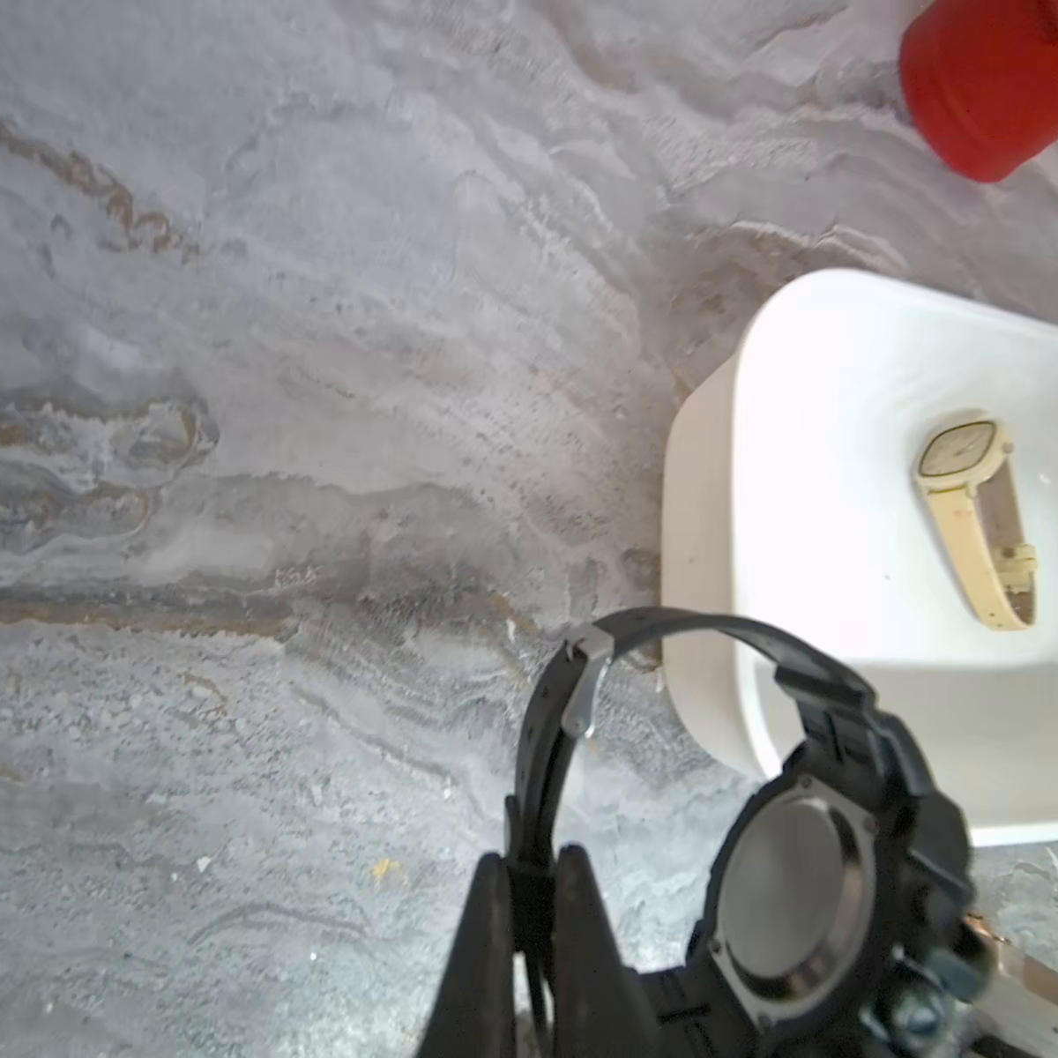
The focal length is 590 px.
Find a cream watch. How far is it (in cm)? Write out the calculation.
Pixel: (965, 482)
Edges: (956, 426), (999, 630)
Apparent size = sqrt((999 - 956)^2 + (630 - 426)^2) = 208 px
Real size: about 8.5 cm
Depth = focal length * real size / apparent size = 590 * 8.5 / 208 = 24.1 cm
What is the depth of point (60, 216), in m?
0.177
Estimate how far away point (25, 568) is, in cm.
16.5
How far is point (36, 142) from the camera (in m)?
0.178
